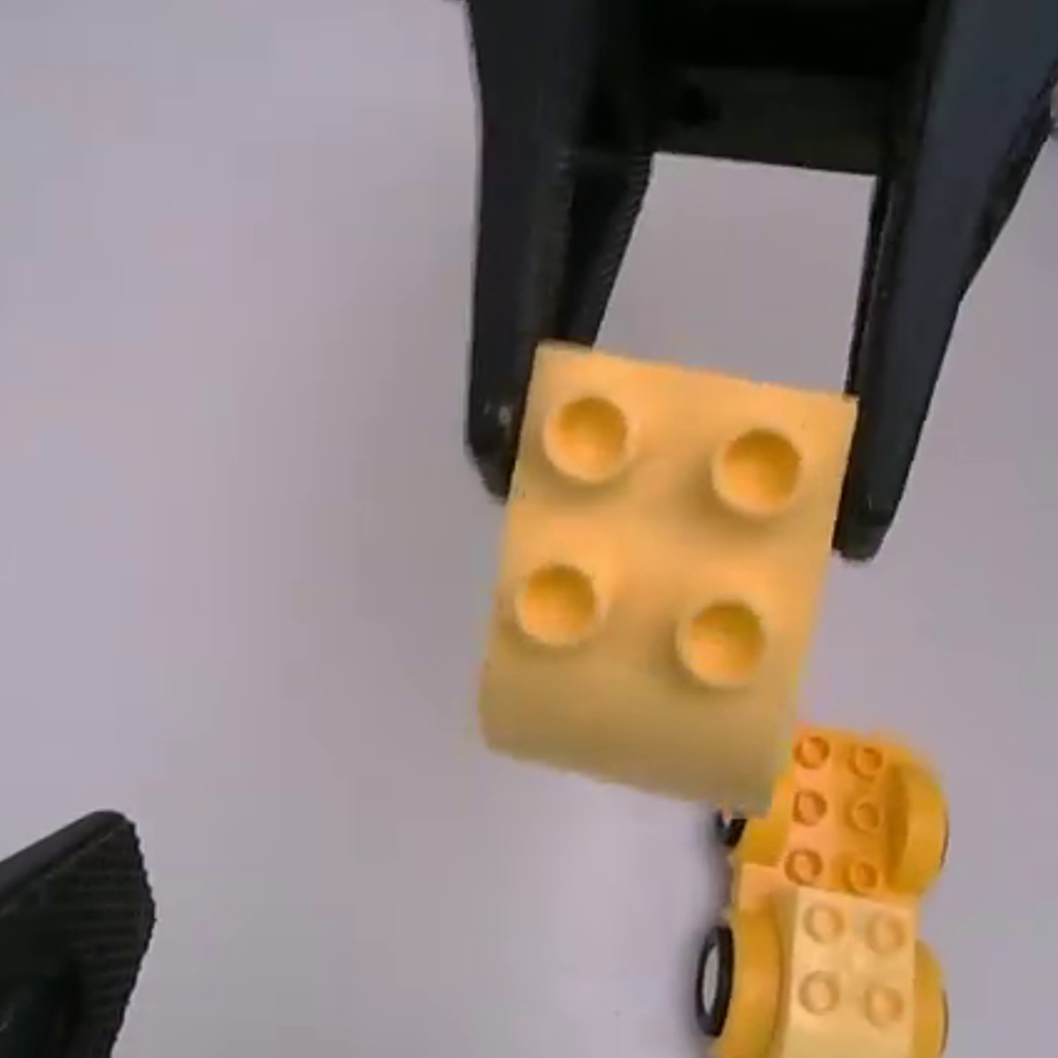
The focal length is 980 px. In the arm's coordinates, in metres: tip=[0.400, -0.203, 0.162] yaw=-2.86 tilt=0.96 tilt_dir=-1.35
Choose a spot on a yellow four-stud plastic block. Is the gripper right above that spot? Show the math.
Yellow four-stud plastic block: at (668, 576)
Where the gripper would land: (559, 977)
Gap right in the image ≈ 0.003 m
Gap up in the image ≈ 0.025 m
Image right, in the arm's axes = (cos(yaw), sin(yaw)) = (cos(-2.86), sin(-2.86)) = (-0.961, -0.278)
Image up, in the arm's axes = (-sin(yaw), cos(yaw)) = (0.278, -0.961)
Move = gap right × image right + gap up × image up = 0.003 × (-0.961, -0.278) + 0.025 × (0.278, -0.961) = (0.004, -0.025) m
New position = tip + move = (0.400, -0.203) + (0.004, -0.025) = (0.404, -0.228) m
Length of the move = √(0.004² + (-0.025)²) = 0.025 m
Lined up (within 0.02 m)? 0.025 ≥ 0.02, so no
